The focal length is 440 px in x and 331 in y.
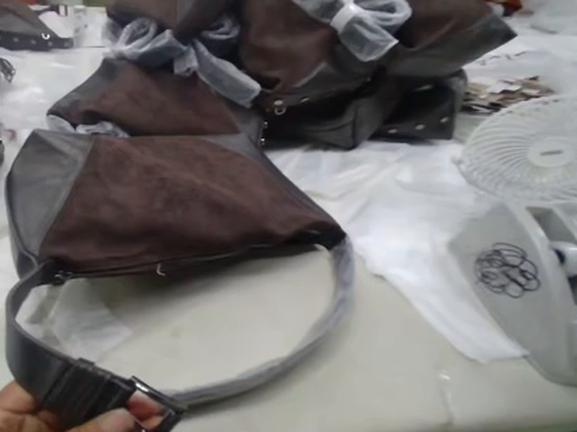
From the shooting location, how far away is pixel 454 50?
2.156 ft

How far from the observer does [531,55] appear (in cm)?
102.3

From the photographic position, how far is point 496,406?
0.441 m

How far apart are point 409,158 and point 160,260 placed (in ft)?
1.748

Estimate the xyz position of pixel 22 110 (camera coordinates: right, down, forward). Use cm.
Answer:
(-42.1, -22.8, 61.6)

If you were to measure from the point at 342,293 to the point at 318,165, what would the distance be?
0.308 meters

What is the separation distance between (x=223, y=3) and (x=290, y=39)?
113 millimetres

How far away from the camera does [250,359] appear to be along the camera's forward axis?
37.8 cm

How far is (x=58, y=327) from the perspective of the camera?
346 mm

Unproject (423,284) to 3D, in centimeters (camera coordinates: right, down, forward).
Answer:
(13.6, 9.8, 54.6)

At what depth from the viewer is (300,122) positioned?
70.3 centimetres

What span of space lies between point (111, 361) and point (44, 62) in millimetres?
872

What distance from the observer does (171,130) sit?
0.579 metres

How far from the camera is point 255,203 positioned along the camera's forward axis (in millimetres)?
448

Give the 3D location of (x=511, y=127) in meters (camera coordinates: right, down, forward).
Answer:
(0.244, -0.137, 0.609)

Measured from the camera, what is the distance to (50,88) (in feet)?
2.381

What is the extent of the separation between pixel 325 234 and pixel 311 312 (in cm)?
12.2
